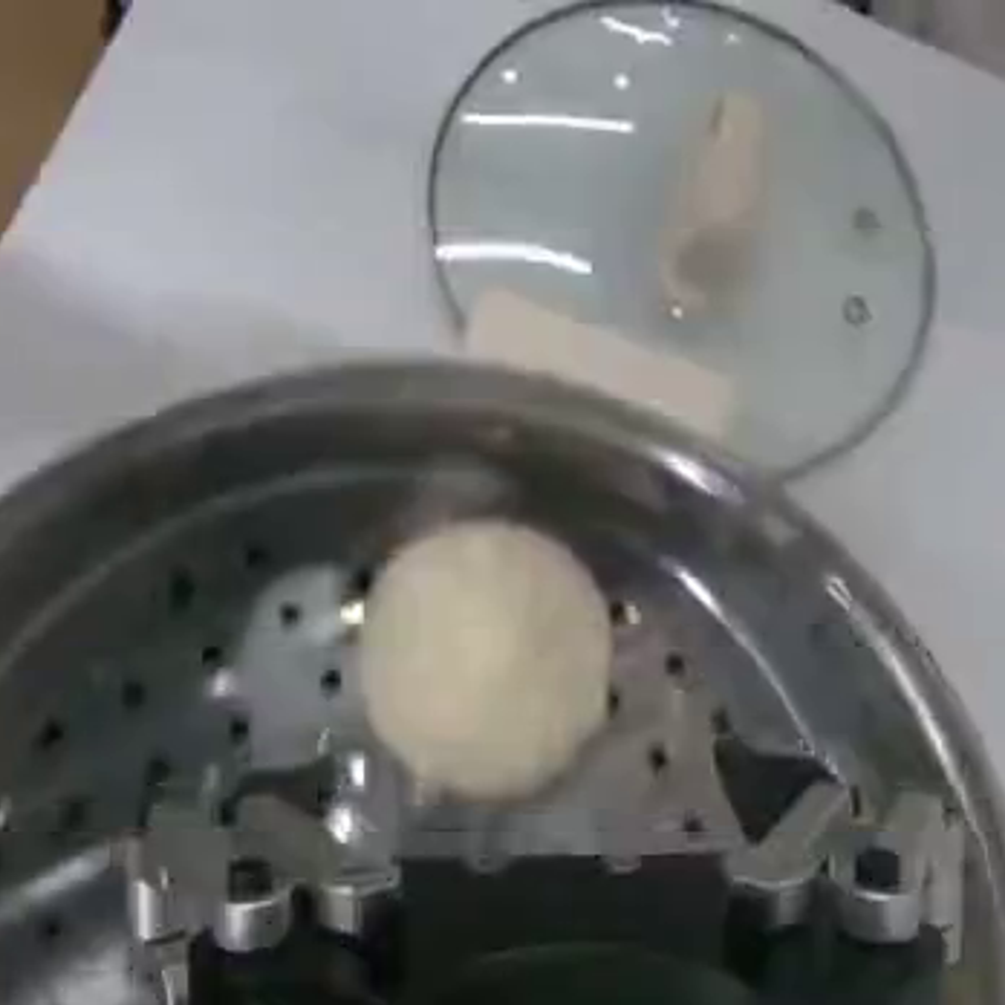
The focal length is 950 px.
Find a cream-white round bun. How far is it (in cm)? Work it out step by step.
Pixel: (483, 642)
Endpoints: (472, 795), (496, 522)
Size in the image = √((496 − 472)² + (795 − 522)²) = 274 px
Real size ≈ 7.4 cm
Depth = focal length × real size ÷ size in the image = 950 × 7.4 ÷ 274 = 25.7 cm
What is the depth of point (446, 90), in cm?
52.3
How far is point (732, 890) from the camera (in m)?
0.13
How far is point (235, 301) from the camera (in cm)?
47.3
